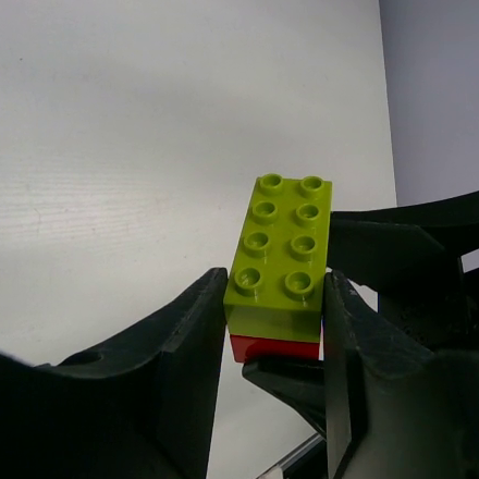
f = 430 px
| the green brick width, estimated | 30 millimetres |
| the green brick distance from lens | 131 millimetres |
